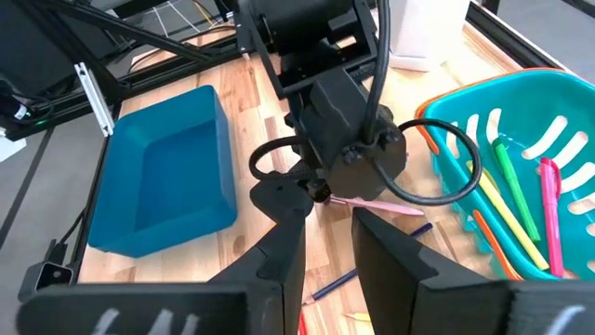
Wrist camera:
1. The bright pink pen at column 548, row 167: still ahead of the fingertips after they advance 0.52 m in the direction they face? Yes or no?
no
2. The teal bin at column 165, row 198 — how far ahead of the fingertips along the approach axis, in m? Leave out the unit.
0.342
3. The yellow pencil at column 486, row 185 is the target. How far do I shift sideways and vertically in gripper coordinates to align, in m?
right by 0.208 and down by 0.090
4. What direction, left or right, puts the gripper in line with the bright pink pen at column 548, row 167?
right
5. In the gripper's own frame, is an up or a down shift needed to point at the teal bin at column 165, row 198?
down
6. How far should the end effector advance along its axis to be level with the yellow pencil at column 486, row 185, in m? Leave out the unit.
0.231
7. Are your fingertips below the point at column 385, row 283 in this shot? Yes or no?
no
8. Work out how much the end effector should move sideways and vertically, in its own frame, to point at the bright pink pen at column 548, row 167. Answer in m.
right by 0.272 and down by 0.065
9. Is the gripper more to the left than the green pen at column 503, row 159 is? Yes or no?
yes
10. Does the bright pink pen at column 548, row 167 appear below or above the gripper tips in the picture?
above
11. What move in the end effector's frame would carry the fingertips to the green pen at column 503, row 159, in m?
right by 0.235, down by 0.064 and forward by 0.252
